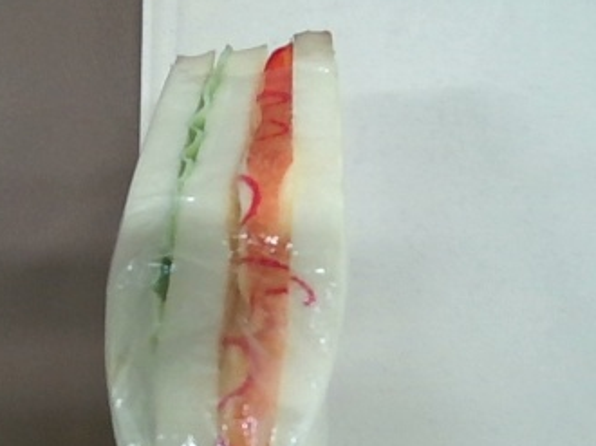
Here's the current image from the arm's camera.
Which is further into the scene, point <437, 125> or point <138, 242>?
Point <437, 125>, it's more distant.
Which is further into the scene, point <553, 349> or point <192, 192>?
Point <553, 349>, it's more distant.
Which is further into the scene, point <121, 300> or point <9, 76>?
Point <9, 76>, it's more distant.
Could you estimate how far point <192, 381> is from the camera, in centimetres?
13.6 centimetres from the camera.
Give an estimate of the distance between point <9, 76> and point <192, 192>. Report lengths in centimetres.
It comes to 14.8 centimetres.
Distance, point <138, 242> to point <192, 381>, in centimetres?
Around 3.9 centimetres, point to point.
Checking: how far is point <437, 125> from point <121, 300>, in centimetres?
Around 16.0 centimetres, point to point.
